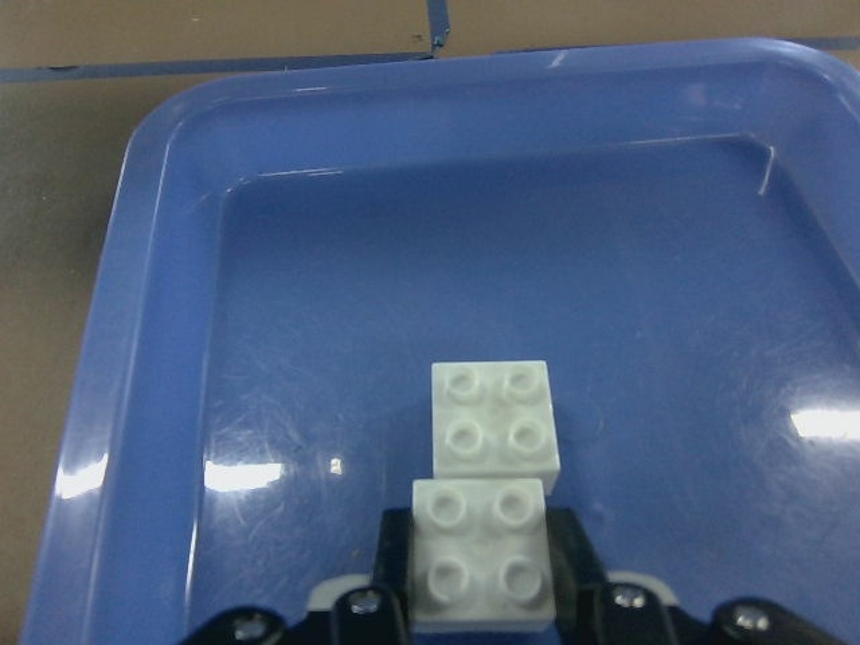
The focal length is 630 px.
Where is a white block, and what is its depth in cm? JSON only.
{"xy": [481, 574], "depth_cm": 14.2}
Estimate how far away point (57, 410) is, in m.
0.192
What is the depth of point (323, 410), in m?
0.189
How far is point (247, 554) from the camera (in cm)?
16.6
